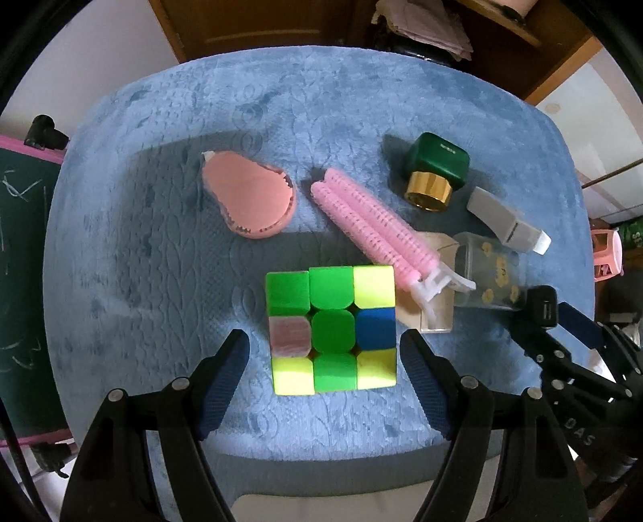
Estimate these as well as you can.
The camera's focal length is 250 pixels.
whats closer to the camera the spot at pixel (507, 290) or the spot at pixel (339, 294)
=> The spot at pixel (339, 294).
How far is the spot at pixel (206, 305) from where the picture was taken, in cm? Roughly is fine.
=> 15 cm.
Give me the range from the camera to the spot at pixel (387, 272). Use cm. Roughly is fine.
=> 10 cm.
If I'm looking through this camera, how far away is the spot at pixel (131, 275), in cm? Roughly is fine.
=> 14 cm.
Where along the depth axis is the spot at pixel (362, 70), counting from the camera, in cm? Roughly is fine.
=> 17 cm.
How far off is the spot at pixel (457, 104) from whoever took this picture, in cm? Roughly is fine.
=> 17 cm.
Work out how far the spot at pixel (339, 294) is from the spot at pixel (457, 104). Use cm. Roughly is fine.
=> 21 cm.
